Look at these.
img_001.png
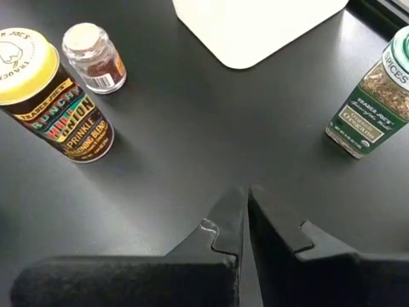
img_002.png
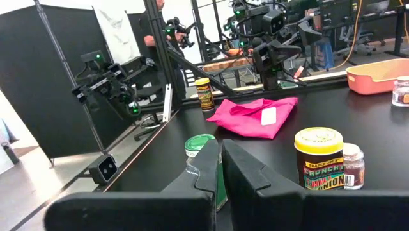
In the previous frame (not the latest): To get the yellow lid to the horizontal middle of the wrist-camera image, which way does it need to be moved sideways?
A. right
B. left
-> A
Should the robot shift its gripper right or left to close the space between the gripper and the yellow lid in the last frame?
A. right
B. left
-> A
